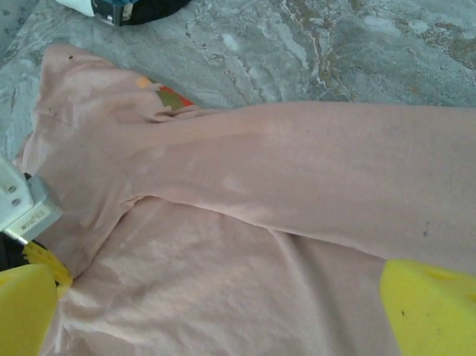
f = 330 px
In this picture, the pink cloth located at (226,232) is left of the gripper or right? Should be right.
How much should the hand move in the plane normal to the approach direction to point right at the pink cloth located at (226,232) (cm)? Move the gripper 1.1 cm right and 12.3 cm down.
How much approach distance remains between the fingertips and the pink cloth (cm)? Still 17.3 cm.
